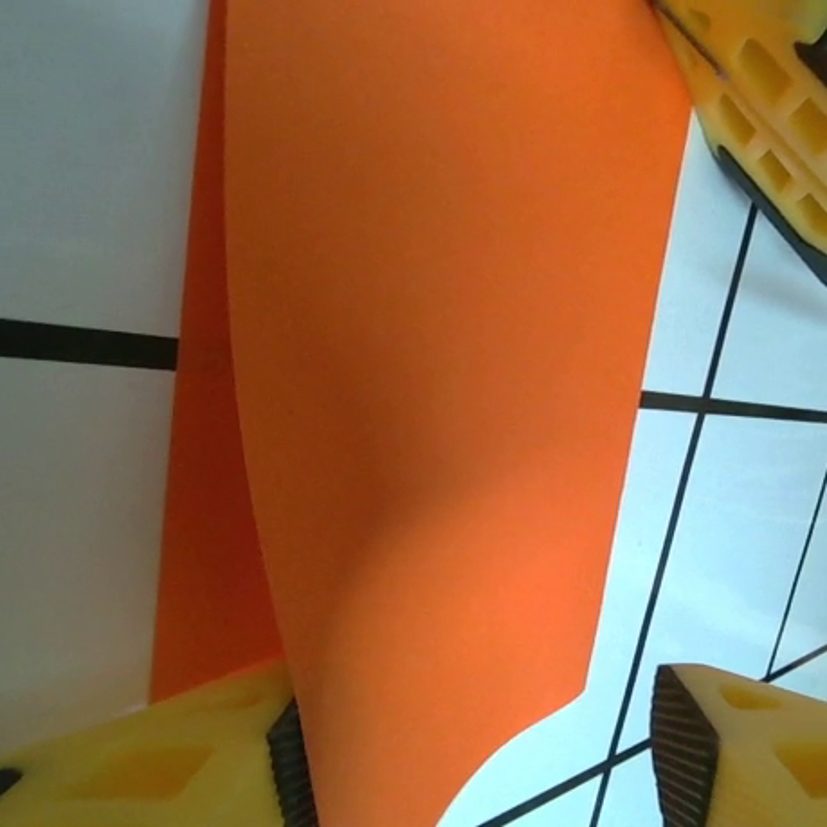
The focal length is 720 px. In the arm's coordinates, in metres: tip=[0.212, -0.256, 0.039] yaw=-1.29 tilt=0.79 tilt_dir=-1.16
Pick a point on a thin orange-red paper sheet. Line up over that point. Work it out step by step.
Thin orange-red paper sheet: pixel (449, 170)
Spot straight below the gripper: (368, 606)
Gap right in the picture ≈ 0.020 m
Gap up in the picture ≈ 0.064 m
Picture right, in the arm's axes = (cos(yaw), sin(yaw)) = (cos(-1.29), sin(-1.29)) = (0.277, -0.961)
Picture up, in the arm's axes = (-sin(yaw), cos(yaw)) = (0.961, 0.277)
Move = gap right * picture right + gap up * picture up = 0.020 * (0.277, -0.961) + 0.064 * (0.961, 0.277) = (0.067, -0.001) m
New position = tip + move = (0.212, -0.256) + (0.067, -0.001) = (0.279, -0.257) m
Distance to move = sqrt(0.067^2 + (-0.001)^2) = 0.067 m
Lined up already (within 0.02 m)? 0.067 >= 0.02, so no
